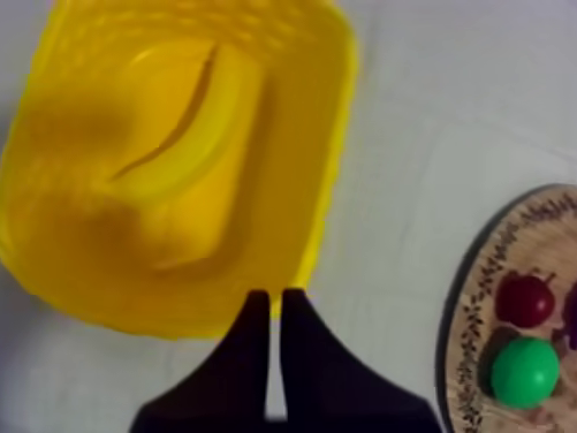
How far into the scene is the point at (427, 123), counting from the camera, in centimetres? That's 39.4cm.
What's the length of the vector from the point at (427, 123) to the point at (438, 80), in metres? 0.048m or so.
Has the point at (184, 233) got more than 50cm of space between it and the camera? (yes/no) no
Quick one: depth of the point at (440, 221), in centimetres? Roughly 38.9cm.
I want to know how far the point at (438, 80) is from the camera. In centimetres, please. About 39.9cm from the camera.
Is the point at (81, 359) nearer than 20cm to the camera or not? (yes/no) no
